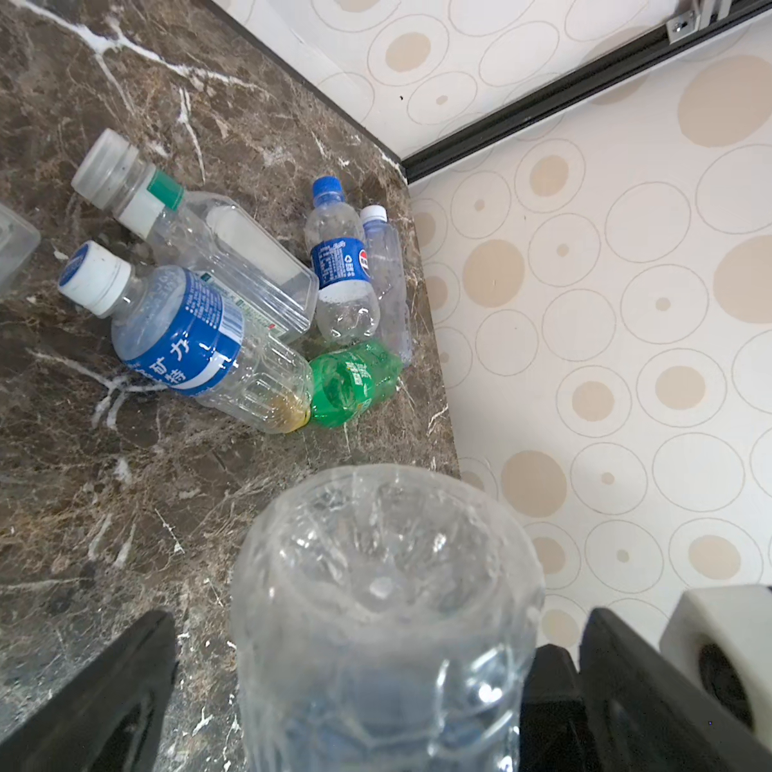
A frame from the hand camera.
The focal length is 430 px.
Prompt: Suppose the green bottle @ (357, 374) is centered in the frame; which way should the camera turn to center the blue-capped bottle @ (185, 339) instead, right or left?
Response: left

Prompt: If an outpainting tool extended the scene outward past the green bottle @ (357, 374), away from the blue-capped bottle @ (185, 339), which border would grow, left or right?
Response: right

